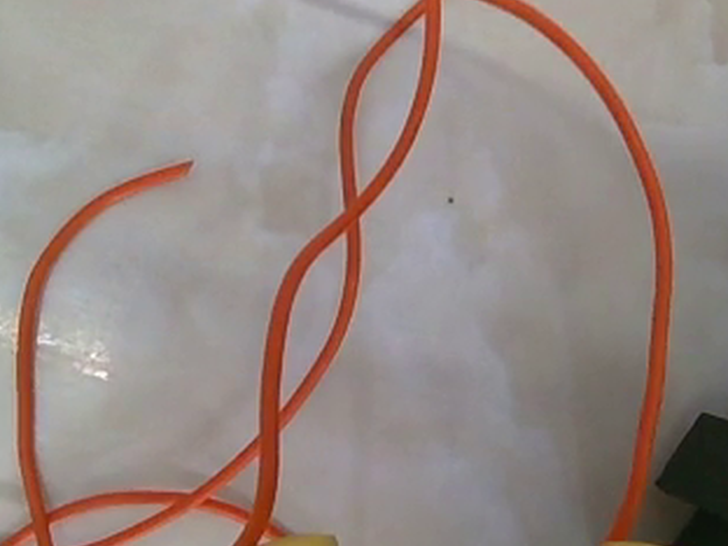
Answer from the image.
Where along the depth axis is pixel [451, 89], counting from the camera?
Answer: 14.1 centimeters
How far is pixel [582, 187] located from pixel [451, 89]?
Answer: 2.6 centimeters
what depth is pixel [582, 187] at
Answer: 14.4 centimeters
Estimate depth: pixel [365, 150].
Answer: 13.9 centimeters
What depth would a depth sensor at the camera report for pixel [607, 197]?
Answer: 14.5 centimeters
